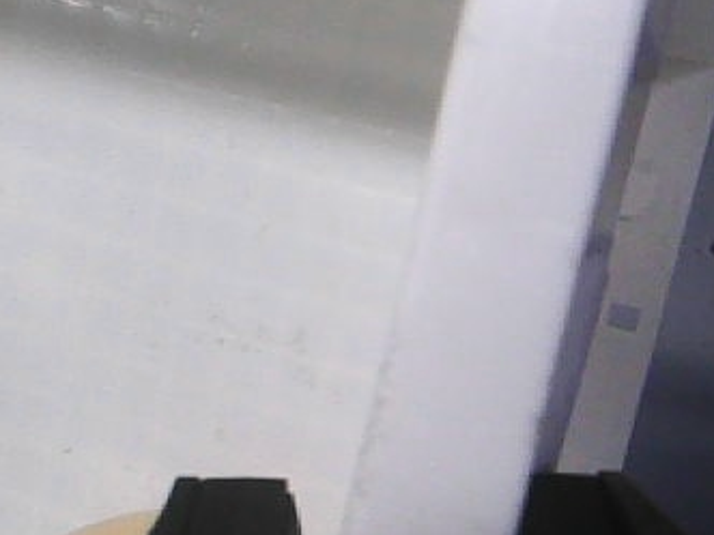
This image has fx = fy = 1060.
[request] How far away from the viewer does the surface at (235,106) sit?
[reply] I'd estimate 13.3 in.
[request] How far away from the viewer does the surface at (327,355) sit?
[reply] I'd estimate 12.7 in.
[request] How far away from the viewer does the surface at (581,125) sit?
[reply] I'd estimate 3.5 in.
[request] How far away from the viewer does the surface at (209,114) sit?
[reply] I'd estimate 13.4 in.
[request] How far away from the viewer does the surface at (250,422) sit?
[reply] I'd estimate 12.9 in.
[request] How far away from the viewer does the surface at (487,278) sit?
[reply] I'd estimate 3.6 in.
